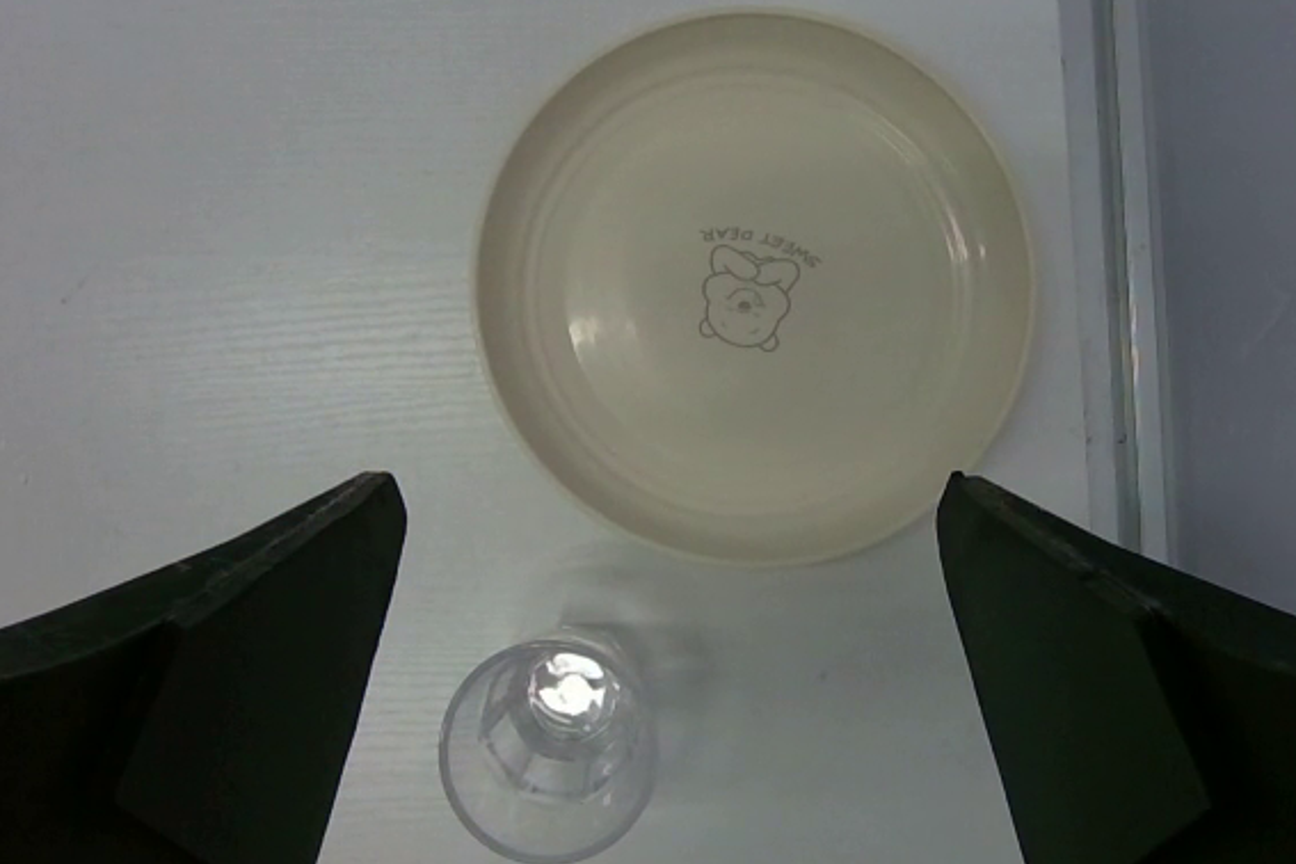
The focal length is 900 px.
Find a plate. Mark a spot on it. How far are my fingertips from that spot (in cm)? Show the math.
Where the fingertips would meet: at (664, 492), depth ≈ 14.9 cm
Plate: at (757, 314), depth ≈ 33.5 cm
Forward = object depth - fingertip depth = 33.5 - 14.9 = 18.6 cm
Right of the fingertips ≈ 3.5 cm
Down from the fingertips ≈ -4.0 cm
Distance = √(forward² + right² + down²) = √(18.6² + 3.5² + (-4.0)²) = 19.3 cm
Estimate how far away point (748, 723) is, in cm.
32.3
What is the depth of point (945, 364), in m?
0.333
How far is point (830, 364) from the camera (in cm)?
33.3
